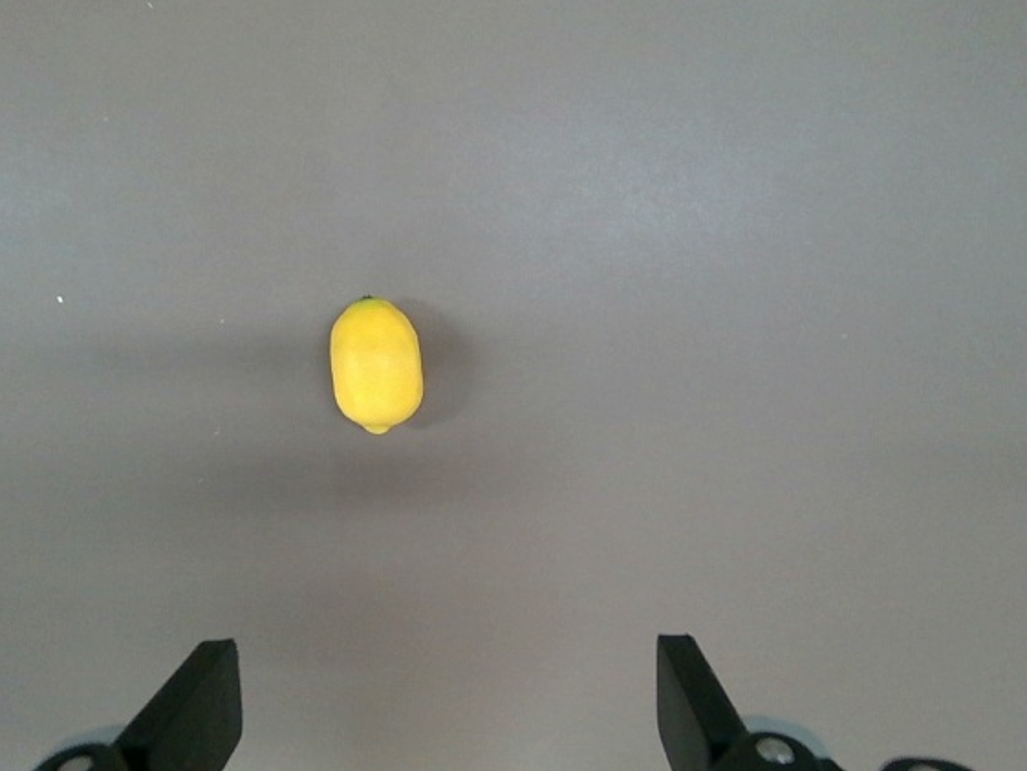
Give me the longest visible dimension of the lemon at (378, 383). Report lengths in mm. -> 92 millimetres
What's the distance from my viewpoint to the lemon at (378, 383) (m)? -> 0.456 metres
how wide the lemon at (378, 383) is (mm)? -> 58 millimetres
